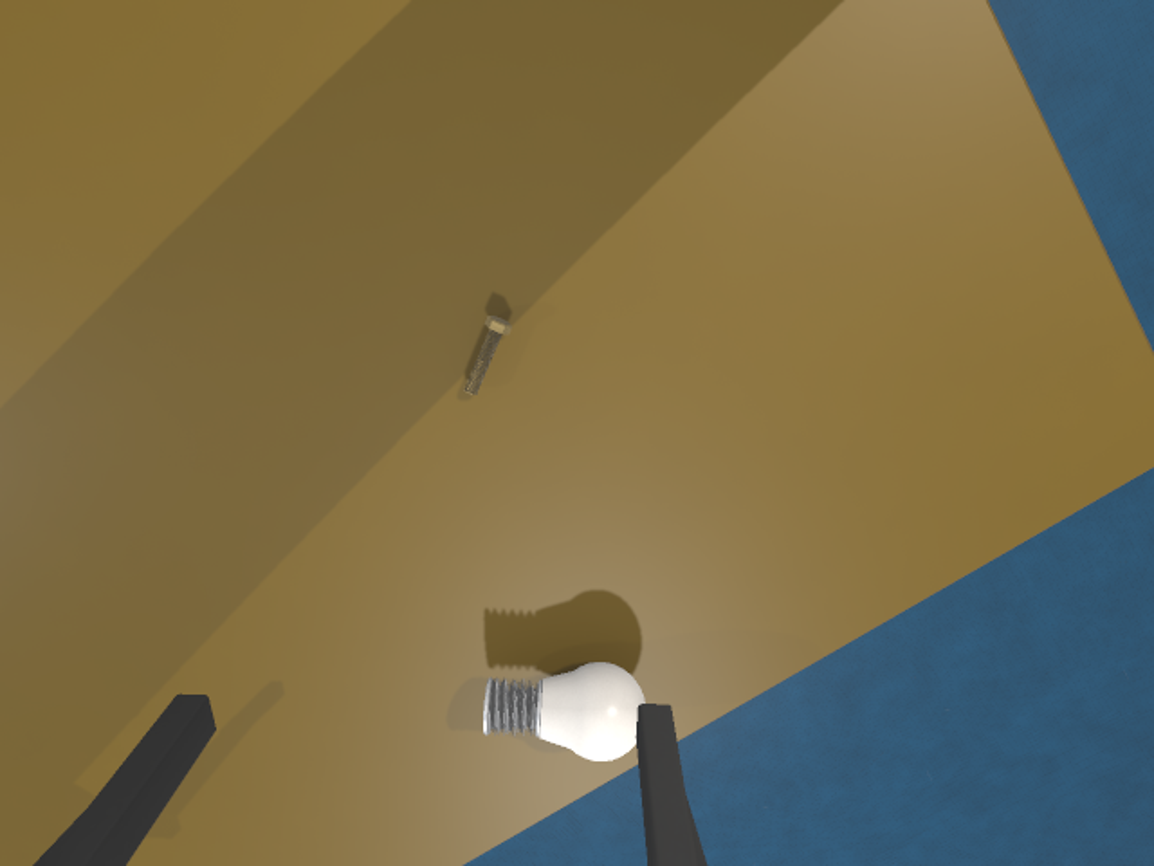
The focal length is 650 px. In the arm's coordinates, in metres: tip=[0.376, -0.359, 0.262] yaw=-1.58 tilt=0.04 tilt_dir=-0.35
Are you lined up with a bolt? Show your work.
Bolt: at (487, 352)
Going straight down, the gripper lands at: (523, 380)
Gap right in the picture: about -0.014 m
Gap up in the picture: about 0.013 m
Picture right, in the arm's axes = (cos(yaw), sin(yaw)) = (cos(-1.58), sin(-1.58)) = (-0.009, -1.000)
Picture up, in the arm's axes = (-sin(yaw), cos(yaw)) = (1.000, -0.009)
Move = gap right * picture right + gap up * picture up = -0.014 * (-0.009, -1.000) + 0.013 * (1.000, -0.009) = (0.013, 0.014) m
Goal = tip + move = (0.376, -0.359) + (0.013, 0.014) = (0.389, -0.345) m
Distance to move = sqrt(0.013^2 + 0.014^2) = 0.019 m
Lined up (within 0.02 m)? 0.019 < 0.02, so yes
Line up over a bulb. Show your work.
Bulb: at (570, 709)
Going straight down, the gripper lands at: (523, 380)
Gap right in the picture: about 0.021 m
Gap up in the picture: about -0.143 m
Picture right, in the arm's axes = (cos(yaw), sin(yaw)) = (cos(-1.58), sin(-1.58)) = (-0.009, -1.000)
Picture up, in the arm's axes = (-sin(yaw), cos(yaw)) = (1.000, -0.009)
Move = gap right * picture right + gap up * picture up = 0.021 * (-0.009, -1.000) + (-0.143) * (1.000, -0.009) = (-0.143, -0.020) m
Goal = tip + move = (0.376, -0.359) + (-0.143, -0.020) = (0.233, -0.379) m
Distance to move = sqrt((-0.143)^2 + (-0.020)^2) = 0.144 m
Already lined up (within 0.02 m)? 0.144 >= 0.02, so no
